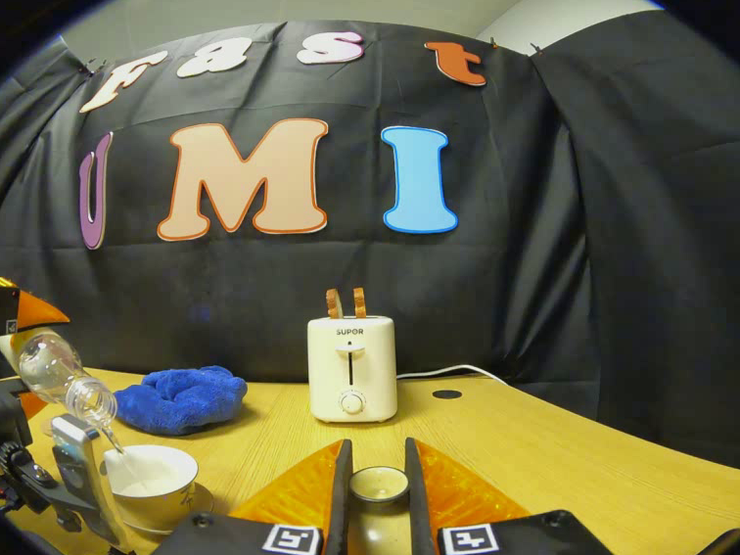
1. What is the distance between the wooden table at (587, 476) and the point at (142, 354), measured point to point? Report lengths in centimetres.
88.3 cm
2. What's the z-distance of the crumpled blue cloth at (182, 400) from the camera? Report lengths in centimetres.
35.7 cm
3. please estimate depth for the wooden table at (587, 476)
Report lengths in centimetres.
19.3 cm
4. How far into the scene is the teacup lid at (379, 485), counting from the camera? Report lengths in centimetres.
10.3 cm
5. What's the camera's distance to the cream toaster at (351, 368)? Report lengths in centimetres.
43.3 cm
6. depth of the point at (367, 288) relative to the point at (182, 412), how much more
Report lengths in centimetres.
35.7 cm
7. How far is the point at (365, 172) from me, looking through this camera? Report lengths in centimetres.
70.2 cm
8. Along the camera's depth axis, how much farther is the point at (283, 399) than the point at (580, 420)? Report lengths in centimetres.
22.6 cm
